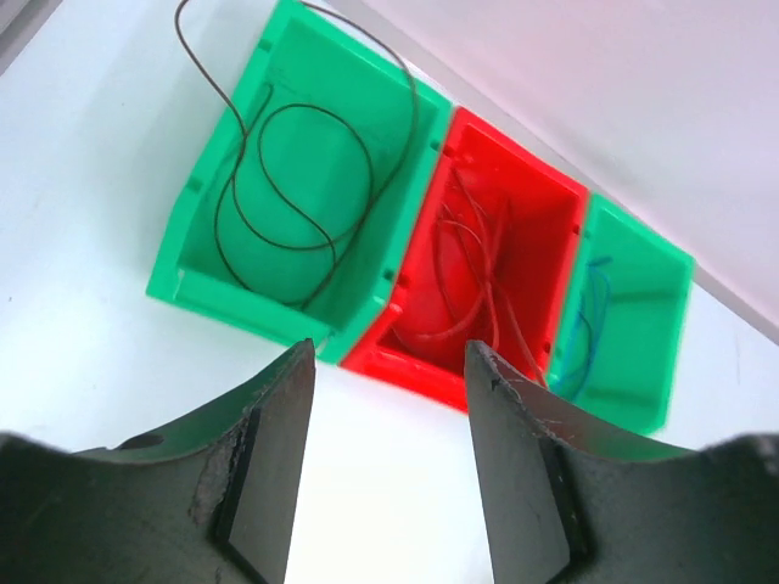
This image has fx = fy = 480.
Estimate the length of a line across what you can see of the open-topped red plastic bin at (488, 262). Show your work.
Physical size ≈ 18.2 cm
Edges: (430, 397), (538, 159)
Size in pixels = sqrt((538 - 430)^2 + (397 - 159)^2) = 261 px
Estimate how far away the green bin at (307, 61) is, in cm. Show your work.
Physical size ≈ 18.7 cm
Edges: (252, 331), (359, 41)
Size in pixels = sqrt((359 - 252)^2 + (331 - 41)^2) = 309 px
Depth = focal length * physical size / size in pixels = 480 * 18.7 / 309 = 29.0 cm
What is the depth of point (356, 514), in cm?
33.1
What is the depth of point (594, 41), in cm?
33.8
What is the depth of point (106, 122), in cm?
29.1
